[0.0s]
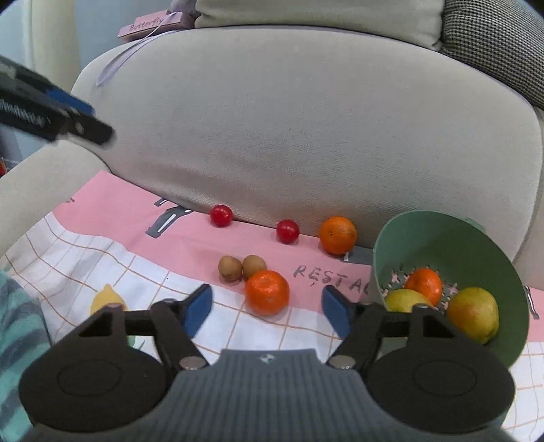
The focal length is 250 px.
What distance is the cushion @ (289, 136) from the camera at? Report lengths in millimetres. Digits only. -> 291
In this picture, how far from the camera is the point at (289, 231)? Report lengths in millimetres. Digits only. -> 316
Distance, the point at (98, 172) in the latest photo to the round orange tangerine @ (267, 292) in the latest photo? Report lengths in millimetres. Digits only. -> 392
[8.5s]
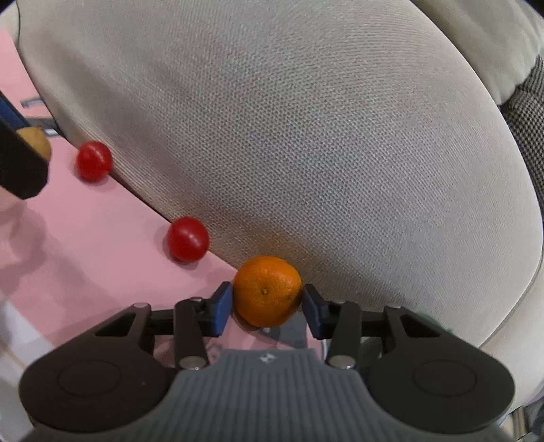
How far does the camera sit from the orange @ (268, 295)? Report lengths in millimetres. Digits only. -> 130
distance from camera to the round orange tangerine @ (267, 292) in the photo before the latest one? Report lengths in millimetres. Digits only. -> 229
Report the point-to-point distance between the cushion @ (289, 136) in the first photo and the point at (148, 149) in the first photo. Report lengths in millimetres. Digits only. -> 224
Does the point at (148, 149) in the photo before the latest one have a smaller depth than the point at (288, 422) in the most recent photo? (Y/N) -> N
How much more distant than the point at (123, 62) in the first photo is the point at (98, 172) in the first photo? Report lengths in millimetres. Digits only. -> 70
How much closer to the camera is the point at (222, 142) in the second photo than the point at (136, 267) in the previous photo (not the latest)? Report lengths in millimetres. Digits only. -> 128
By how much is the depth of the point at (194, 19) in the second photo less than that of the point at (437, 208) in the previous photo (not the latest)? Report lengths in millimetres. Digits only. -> 162
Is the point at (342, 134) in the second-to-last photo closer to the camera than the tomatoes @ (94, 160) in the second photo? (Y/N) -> N
